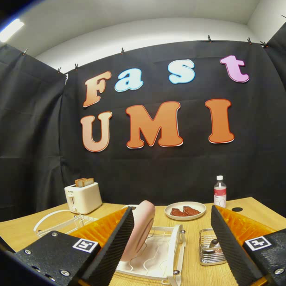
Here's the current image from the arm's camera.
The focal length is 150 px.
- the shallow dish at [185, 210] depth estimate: 627 mm.
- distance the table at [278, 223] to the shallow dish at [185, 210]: 429 mm.
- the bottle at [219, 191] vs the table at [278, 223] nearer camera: The table.
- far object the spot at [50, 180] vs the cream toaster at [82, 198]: The spot at [50, 180].
